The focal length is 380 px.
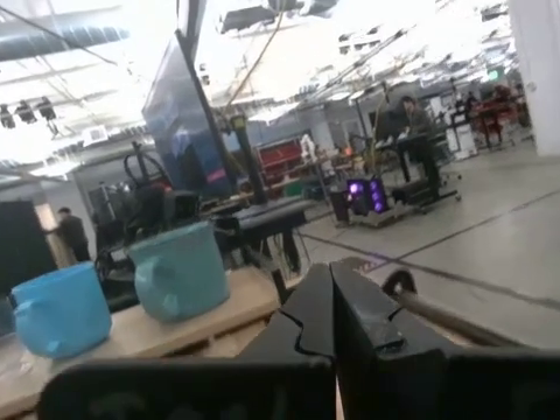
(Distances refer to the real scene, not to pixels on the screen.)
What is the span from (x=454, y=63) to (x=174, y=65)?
5.49 m

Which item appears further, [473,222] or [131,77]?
[131,77]

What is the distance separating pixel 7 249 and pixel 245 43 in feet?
11.71

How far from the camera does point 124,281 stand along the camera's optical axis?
836 millimetres

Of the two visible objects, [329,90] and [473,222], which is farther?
[329,90]

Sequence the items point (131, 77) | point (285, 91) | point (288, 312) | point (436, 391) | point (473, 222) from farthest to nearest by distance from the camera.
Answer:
point (285, 91) → point (131, 77) → point (473, 222) → point (288, 312) → point (436, 391)

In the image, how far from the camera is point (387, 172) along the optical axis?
16.644 feet

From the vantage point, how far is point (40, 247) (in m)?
4.08

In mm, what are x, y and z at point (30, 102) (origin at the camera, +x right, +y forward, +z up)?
(-2774, 4229, 1202)

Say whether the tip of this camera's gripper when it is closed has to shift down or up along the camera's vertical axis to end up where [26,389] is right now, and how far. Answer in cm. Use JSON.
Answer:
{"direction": "down", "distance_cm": 15.9}

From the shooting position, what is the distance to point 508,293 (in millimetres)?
2231

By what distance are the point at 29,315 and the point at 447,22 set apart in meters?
6.24

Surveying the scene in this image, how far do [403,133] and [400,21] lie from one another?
1723mm

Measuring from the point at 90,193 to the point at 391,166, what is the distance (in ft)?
12.44

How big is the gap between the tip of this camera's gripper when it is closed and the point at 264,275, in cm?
40.9

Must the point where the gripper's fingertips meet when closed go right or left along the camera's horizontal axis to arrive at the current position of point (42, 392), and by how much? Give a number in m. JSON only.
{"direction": "left", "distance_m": 0.036}

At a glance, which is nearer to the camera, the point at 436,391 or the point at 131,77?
the point at 436,391

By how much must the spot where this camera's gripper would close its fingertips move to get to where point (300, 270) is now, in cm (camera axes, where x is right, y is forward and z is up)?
(7.4, 148.3, -23.4)

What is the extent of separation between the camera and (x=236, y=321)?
0.40 meters

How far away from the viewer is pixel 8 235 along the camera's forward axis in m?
3.79

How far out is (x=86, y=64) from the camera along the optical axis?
13.577 ft

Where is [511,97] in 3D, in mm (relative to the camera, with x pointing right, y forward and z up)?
(3488, 5583, 1695)

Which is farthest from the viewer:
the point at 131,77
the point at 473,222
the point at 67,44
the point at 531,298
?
the point at 131,77

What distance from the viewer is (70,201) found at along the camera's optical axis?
14.727 feet

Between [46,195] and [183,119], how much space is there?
13.394 ft

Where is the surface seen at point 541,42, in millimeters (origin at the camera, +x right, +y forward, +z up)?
(3395, 4788, 2170)

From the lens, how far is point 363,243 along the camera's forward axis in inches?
162.54
